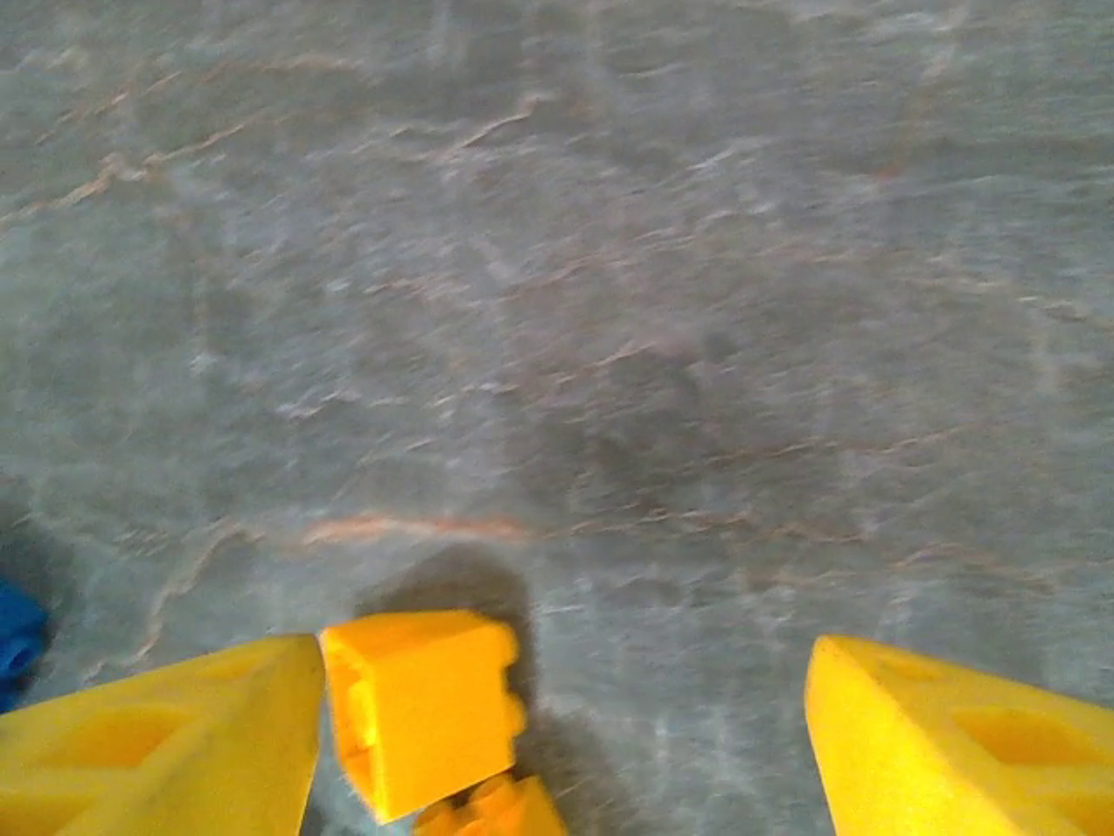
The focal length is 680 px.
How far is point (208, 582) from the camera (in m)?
0.167
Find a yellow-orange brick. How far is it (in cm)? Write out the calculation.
Position in the image: (423, 706)
Edges: (414, 614), (442, 798)
Size in the image = √((442 - 414)² + (798 - 614)²) = 186 px
True size ≈ 3.7 cm
Depth = focal length · true size / size in the image = 680 · 3.7 / 186 = 13.5 cm
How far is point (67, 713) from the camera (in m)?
0.069
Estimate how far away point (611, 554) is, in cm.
15.2
